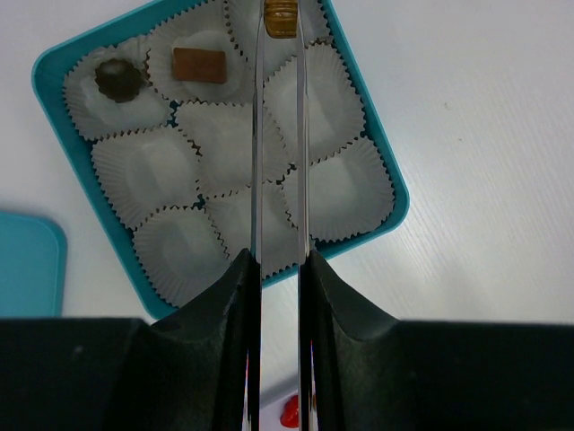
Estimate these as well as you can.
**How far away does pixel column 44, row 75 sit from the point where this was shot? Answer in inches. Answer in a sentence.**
Pixel column 44, row 75 has a depth from the camera of 8.2 inches.

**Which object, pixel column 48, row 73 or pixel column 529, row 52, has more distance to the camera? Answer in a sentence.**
Of the two, pixel column 48, row 73 and pixel column 529, row 52, the farther is pixel column 529, row 52.

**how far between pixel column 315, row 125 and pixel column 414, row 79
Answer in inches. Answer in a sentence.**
Taking depth into account, pixel column 315, row 125 and pixel column 414, row 79 are 3.4 inches apart.

